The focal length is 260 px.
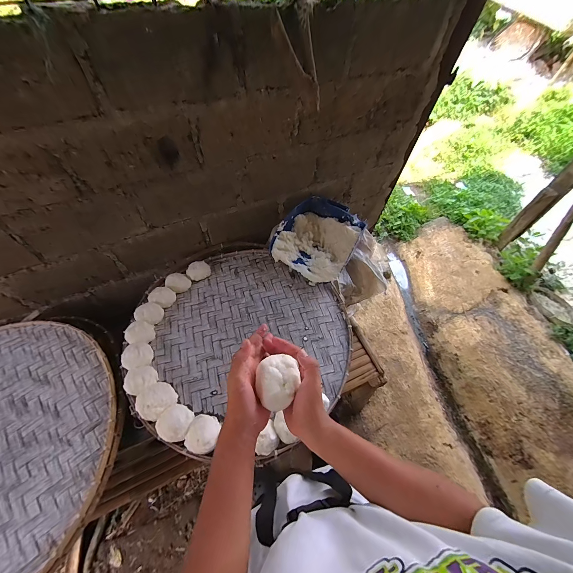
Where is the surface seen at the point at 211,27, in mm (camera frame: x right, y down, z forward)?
(-154, -533, 535)

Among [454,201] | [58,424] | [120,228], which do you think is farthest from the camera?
[454,201]

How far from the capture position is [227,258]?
1.05 meters

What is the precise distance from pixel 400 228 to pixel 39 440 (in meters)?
2.12

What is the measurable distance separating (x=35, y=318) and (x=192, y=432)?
2.263ft

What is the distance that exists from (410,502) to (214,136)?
87.6cm

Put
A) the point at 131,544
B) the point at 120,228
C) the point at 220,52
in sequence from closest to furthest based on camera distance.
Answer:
the point at 220,52, the point at 120,228, the point at 131,544

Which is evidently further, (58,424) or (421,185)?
(421,185)

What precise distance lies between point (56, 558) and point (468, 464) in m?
1.55

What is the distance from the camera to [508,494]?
118.8cm

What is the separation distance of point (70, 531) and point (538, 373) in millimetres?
2011

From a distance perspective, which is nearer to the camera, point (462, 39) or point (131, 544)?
point (462, 39)

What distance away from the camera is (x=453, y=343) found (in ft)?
5.00

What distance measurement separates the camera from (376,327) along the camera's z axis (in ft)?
5.07

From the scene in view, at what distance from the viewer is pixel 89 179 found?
667mm

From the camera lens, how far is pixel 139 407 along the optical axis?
2.215ft

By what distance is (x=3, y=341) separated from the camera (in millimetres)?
801

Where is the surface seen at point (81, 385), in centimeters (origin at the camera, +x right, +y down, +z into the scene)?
(-57.3, 27.6, 72.5)

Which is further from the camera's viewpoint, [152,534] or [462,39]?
[152,534]

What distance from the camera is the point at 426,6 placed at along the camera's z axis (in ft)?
2.23

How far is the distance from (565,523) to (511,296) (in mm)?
1809

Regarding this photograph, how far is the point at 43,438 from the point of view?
656 millimetres

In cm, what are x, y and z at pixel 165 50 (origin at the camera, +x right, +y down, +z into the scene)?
(-25.0, -48.9, 53.9)
